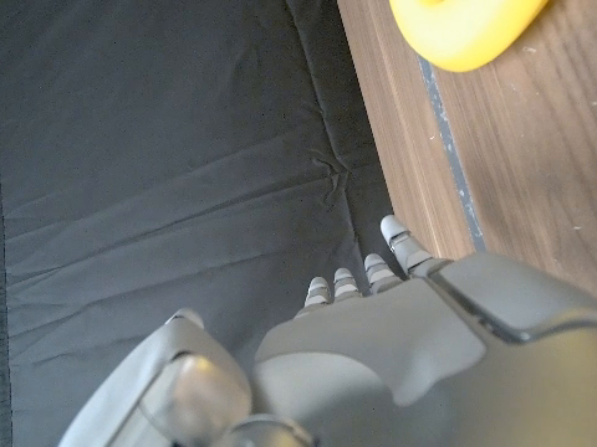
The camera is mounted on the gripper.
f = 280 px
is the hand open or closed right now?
The hand looks open, with the fingers extended and nothing held.
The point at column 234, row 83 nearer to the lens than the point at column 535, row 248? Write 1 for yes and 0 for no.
0
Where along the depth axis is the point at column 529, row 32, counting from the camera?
approx. 5.4in
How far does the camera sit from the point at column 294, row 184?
approx. 21.4in
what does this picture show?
A grey robot hand seen from its wrist, next to a wood-grain surface with a yellow rounded object partly in frame and dark creased fabric alongside.
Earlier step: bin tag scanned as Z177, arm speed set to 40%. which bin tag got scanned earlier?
Bin tag Z177
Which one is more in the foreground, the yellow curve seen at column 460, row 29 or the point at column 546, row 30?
the point at column 546, row 30
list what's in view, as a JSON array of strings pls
["grey robot hand", "yellow rounded object", "wood-grain surface", "dark creased fabric"]
